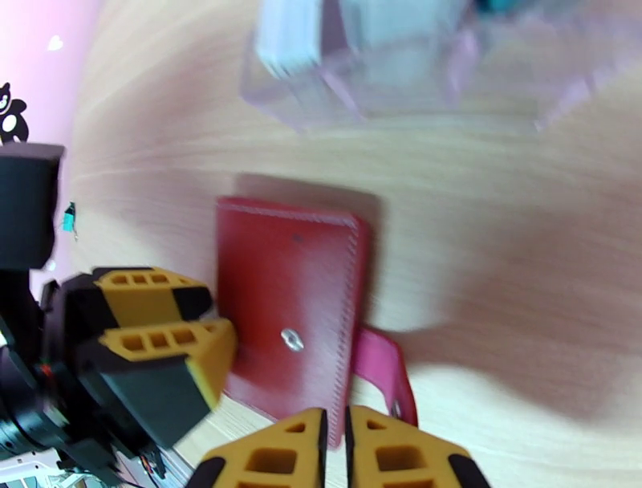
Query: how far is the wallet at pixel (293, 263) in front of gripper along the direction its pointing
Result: approx. 5.4 cm
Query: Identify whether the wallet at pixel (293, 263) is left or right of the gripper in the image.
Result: left
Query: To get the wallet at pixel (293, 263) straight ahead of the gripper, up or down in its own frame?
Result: up
